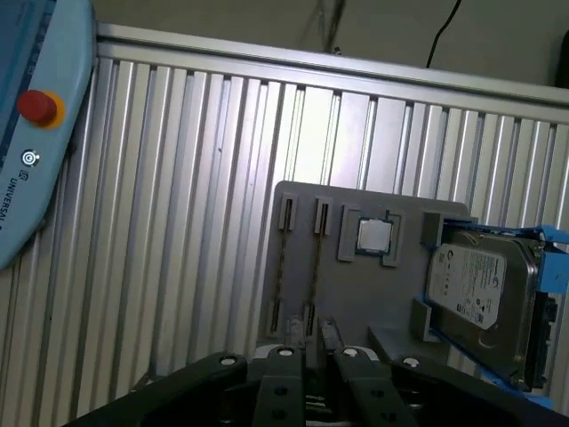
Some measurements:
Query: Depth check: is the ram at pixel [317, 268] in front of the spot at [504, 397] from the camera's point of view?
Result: No
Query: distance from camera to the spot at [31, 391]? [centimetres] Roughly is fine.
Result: 38 centimetres
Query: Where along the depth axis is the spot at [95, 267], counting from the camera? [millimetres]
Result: 377 millimetres
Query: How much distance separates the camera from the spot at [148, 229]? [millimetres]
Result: 377 millimetres
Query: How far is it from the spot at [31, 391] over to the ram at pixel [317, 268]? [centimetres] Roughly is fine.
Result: 34 centimetres
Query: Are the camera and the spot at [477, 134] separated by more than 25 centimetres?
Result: Yes
